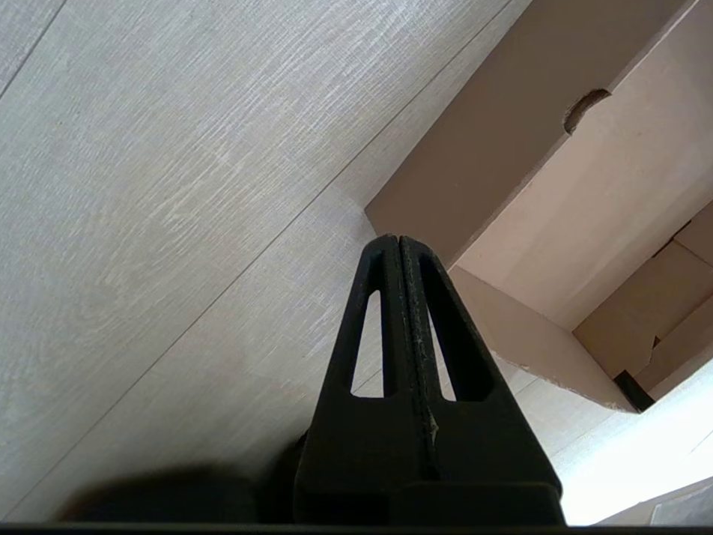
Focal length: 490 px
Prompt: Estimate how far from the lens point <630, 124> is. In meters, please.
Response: 0.385 meters or so.

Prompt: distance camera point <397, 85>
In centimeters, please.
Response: About 33.7 centimeters.

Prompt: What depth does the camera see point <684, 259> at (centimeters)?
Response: It's roughly 45.1 centimeters from the lens.

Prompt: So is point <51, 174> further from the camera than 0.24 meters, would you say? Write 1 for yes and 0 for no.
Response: 1

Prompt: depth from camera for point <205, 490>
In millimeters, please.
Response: I'd estimate 529 millimeters.

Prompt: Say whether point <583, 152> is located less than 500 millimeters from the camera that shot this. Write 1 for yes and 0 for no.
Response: 1

